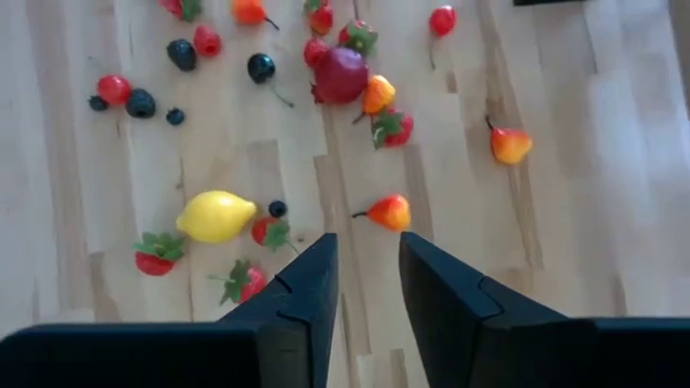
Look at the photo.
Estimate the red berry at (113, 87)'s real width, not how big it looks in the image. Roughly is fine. 0.03 m
